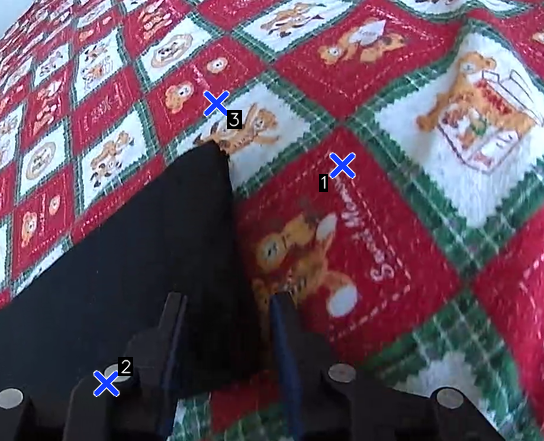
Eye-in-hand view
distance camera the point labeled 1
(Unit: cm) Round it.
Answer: 15 cm
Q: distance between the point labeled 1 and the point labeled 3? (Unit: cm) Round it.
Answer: 13 cm
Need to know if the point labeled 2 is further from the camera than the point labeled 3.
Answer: No
